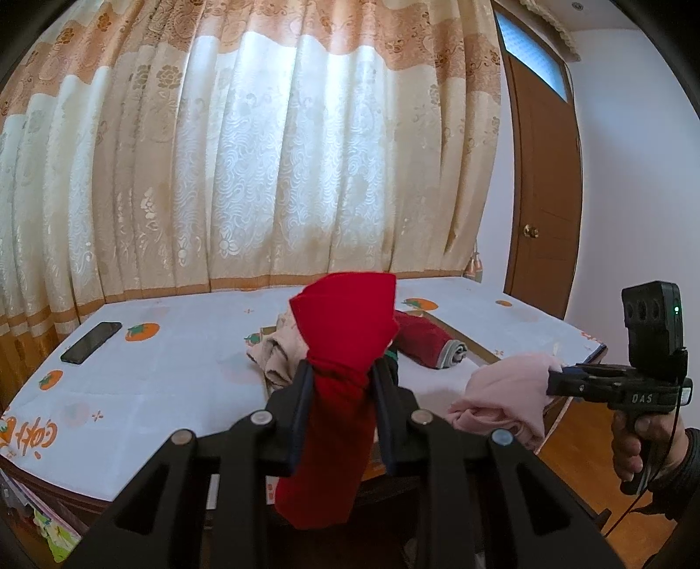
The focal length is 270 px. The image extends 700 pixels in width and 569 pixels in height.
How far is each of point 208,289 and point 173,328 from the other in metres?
0.219

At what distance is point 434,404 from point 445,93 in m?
0.875

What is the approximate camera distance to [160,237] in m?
0.542

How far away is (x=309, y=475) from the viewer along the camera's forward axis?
109mm

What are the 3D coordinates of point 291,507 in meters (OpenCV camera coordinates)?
(-0.028, 0.114, 0.112)

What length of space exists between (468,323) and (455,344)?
0.198 meters

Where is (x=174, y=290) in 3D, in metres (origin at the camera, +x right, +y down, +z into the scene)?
(-0.442, -0.023, 0.606)

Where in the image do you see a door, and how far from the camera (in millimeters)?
[547, 196], 1003 millimeters

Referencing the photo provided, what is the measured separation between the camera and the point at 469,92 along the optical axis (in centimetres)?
63.4

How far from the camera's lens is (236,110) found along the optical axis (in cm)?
47.9

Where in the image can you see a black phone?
(91, 348)

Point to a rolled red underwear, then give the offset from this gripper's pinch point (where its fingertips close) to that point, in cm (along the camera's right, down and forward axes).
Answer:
[345,324], offset (0.2, -2.4, -1.9)

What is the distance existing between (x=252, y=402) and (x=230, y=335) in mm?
189

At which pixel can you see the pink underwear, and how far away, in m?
(507, 394), 0.145 m

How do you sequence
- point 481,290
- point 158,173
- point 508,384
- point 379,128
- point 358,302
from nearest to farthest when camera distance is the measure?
point 358,302 < point 508,384 < point 158,173 < point 379,128 < point 481,290

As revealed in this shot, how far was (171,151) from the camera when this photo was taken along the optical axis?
1.552 ft

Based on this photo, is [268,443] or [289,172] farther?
[289,172]

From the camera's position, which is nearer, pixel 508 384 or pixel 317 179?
pixel 508 384

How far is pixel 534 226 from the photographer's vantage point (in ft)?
3.253

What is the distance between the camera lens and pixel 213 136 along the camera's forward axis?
1.621ft

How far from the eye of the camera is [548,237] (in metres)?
1.086

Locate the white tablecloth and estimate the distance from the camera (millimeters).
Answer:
[153,377], 300 millimeters
